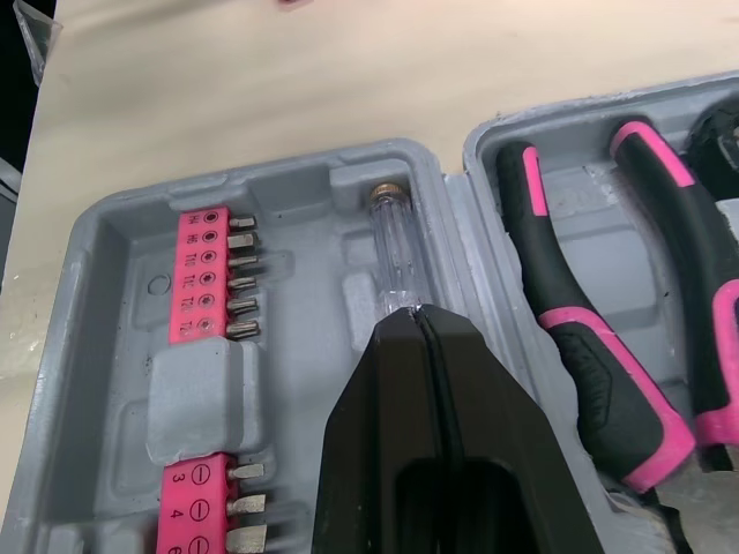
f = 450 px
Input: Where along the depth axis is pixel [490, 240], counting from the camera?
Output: 12.9 cm
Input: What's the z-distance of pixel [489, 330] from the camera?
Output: 11.5 cm
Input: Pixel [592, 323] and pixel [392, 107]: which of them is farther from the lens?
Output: Pixel [392, 107]
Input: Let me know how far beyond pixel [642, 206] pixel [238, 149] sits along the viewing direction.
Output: 4.8 cm
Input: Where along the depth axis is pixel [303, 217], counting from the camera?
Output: 15.3 cm
